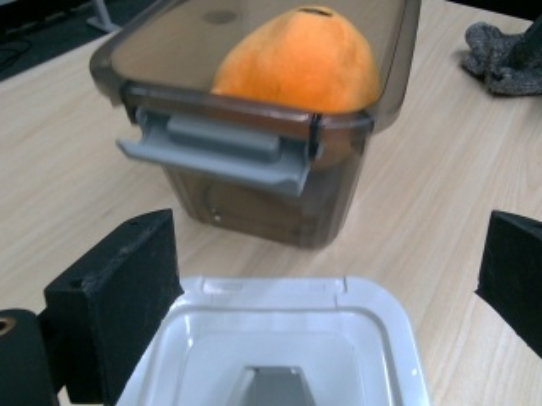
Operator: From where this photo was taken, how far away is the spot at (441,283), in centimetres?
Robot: 24.5 cm.
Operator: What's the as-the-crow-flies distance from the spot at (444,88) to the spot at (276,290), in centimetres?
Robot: 31.0 cm.
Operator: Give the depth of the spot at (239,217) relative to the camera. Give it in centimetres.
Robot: 25.8 cm.
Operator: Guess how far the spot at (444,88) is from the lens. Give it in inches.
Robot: 15.7 in.
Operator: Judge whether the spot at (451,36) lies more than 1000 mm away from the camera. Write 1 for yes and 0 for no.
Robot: 0
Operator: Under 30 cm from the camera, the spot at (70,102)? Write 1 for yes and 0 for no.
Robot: 0
